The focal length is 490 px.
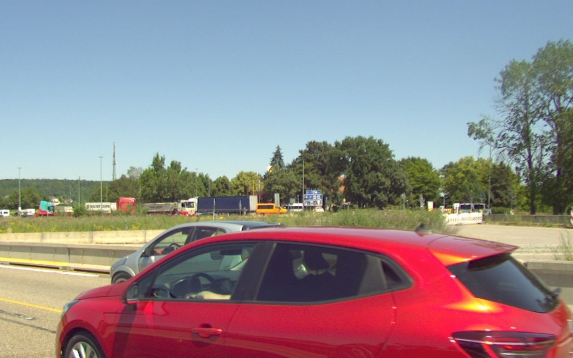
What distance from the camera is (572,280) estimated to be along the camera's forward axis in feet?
7.07

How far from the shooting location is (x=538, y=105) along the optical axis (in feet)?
181

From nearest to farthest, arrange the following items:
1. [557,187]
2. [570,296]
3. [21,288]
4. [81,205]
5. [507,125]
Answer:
[570,296]
[21,288]
[557,187]
[507,125]
[81,205]

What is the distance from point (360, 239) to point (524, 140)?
205ft

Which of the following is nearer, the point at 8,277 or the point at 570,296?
the point at 570,296

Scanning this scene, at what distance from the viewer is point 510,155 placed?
57.4m

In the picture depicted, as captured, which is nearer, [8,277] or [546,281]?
[546,281]

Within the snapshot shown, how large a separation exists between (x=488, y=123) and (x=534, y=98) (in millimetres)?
8517

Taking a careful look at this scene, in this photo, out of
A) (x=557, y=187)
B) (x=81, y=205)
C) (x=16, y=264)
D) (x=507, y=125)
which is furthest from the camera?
(x=81, y=205)

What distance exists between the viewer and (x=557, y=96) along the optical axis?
5609 centimetres

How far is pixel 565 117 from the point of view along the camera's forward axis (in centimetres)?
5314

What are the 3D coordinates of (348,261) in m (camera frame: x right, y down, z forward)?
(0.35, 0.48, 2.92)

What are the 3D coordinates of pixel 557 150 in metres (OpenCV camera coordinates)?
(27.63, -2.61, 55.84)

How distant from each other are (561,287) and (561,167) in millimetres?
58209

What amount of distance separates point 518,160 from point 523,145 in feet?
5.28

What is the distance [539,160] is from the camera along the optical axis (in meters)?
55.2

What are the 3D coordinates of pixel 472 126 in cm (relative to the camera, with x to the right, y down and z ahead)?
(2221, -596, 6455)

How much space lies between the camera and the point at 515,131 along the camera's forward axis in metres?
60.9

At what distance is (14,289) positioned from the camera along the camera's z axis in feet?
33.0

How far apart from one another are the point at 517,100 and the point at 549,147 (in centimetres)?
577

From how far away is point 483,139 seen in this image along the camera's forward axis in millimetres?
63166

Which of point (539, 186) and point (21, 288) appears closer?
point (21, 288)

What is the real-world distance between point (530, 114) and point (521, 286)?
5872 cm
